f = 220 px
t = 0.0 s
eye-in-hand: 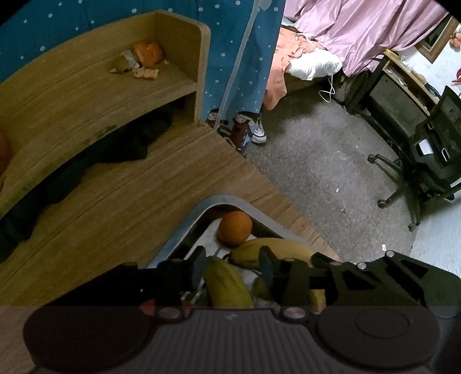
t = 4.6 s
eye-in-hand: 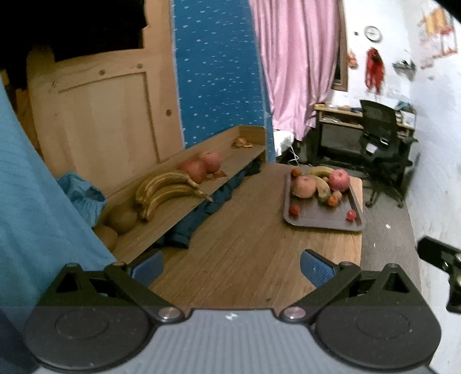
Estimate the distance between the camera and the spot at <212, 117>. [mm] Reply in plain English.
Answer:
Maybe 645 mm.
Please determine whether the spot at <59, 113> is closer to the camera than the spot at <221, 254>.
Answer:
Yep.
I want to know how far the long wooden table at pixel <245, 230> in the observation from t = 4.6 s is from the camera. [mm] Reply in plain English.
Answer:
Somewhere near 486 mm.
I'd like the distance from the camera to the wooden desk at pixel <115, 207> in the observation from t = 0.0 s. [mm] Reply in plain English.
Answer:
It's 218 mm away.
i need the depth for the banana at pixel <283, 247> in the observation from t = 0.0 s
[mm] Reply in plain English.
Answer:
Depth: 197 mm.
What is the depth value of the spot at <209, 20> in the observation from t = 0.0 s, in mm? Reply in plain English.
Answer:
231 mm from the camera.
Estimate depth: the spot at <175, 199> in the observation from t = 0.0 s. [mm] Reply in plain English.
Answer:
235 mm, roughly.
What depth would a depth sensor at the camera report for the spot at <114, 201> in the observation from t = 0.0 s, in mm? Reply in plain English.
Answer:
Its depth is about 220 mm.
